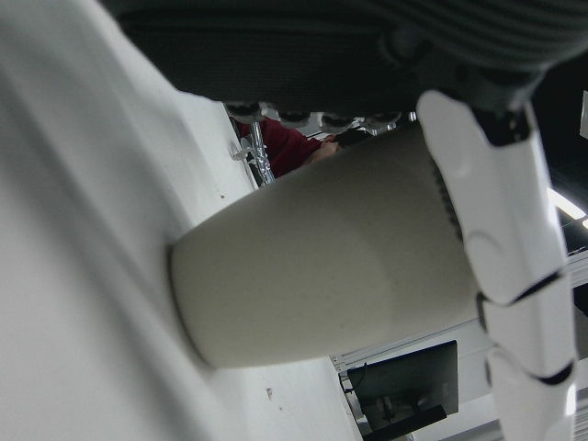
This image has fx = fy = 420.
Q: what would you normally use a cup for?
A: holding drinks
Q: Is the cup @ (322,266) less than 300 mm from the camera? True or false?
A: True.
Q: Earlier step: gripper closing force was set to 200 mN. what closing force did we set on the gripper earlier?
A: It was set to 200 mN.
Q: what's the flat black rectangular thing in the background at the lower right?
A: It looks like a monitor or screen.
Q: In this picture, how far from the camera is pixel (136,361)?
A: 107 mm.
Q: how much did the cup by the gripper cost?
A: I can't tell its price from the photo.
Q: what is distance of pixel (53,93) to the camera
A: 114 mm.
